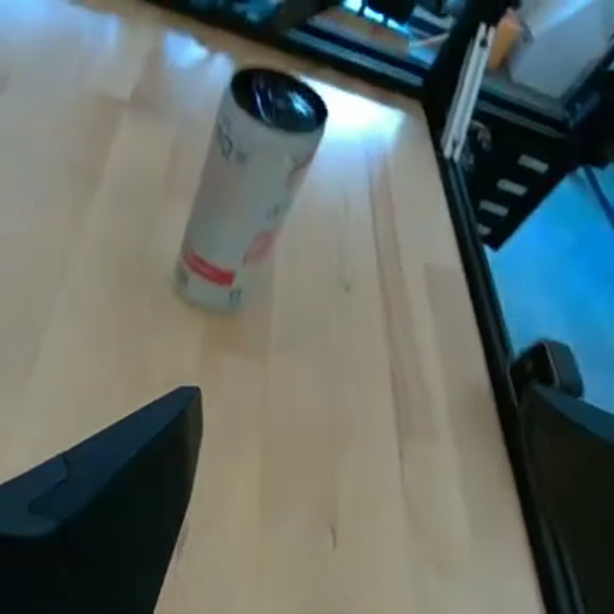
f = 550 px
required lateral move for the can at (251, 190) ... left
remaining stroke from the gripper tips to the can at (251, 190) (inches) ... 8.3
